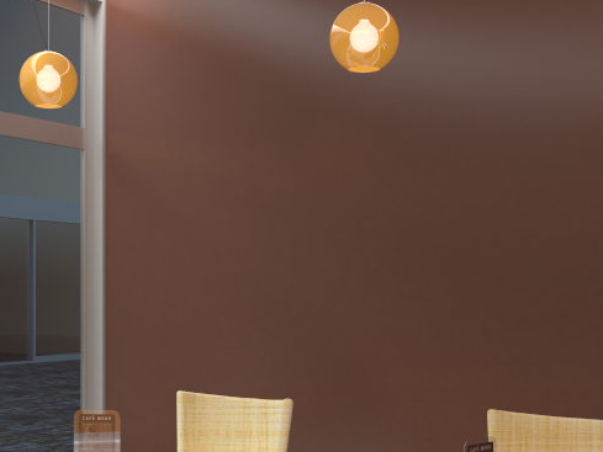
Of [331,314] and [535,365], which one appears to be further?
[331,314]

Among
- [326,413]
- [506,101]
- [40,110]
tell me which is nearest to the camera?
[506,101]

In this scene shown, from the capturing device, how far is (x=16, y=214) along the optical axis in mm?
6766

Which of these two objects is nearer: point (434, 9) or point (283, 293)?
point (434, 9)

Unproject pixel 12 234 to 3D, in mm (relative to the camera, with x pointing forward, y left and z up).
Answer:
(6729, 1795, -51)

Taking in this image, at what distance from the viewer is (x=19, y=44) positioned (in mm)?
6854

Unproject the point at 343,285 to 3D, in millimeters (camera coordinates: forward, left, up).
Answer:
(6478, -246, -351)

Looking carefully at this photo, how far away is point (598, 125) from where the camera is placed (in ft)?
18.5

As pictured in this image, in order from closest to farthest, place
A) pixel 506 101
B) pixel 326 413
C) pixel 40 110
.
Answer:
pixel 506 101
pixel 326 413
pixel 40 110

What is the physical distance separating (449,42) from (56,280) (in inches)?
114

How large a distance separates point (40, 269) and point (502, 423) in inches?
132

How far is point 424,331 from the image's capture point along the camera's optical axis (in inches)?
243

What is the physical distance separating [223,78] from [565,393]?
2.90m

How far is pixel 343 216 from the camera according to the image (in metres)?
6.51

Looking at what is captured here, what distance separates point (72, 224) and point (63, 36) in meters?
1.24

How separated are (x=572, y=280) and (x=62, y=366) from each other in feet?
10.9

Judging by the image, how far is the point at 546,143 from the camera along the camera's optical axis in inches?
229

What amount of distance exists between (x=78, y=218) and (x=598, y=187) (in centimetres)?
342

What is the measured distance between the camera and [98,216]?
7.39m

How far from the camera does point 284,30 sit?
679 cm

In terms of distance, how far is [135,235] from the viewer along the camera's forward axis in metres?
7.27

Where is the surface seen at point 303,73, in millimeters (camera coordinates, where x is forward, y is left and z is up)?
(6704, -10, 916)

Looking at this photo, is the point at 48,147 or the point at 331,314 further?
the point at 48,147
